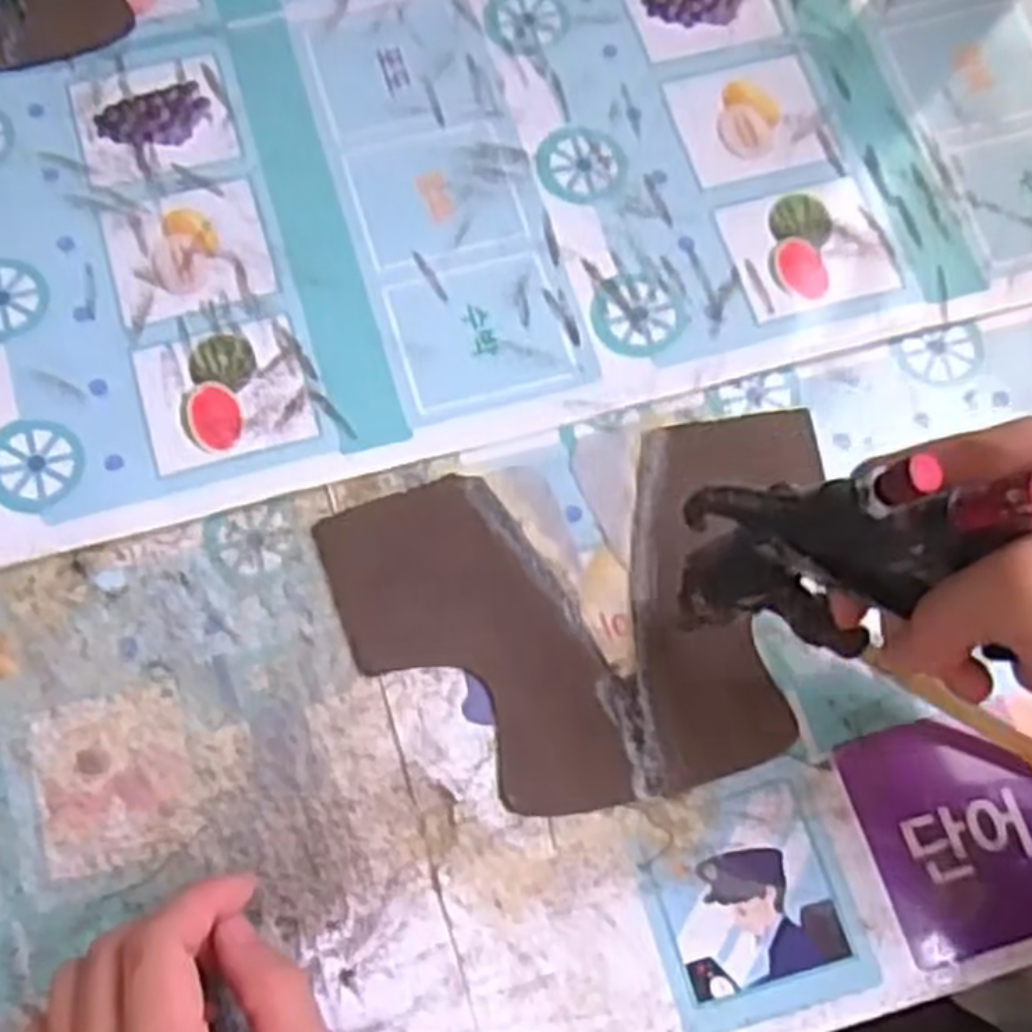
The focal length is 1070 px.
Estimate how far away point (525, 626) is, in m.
0.412
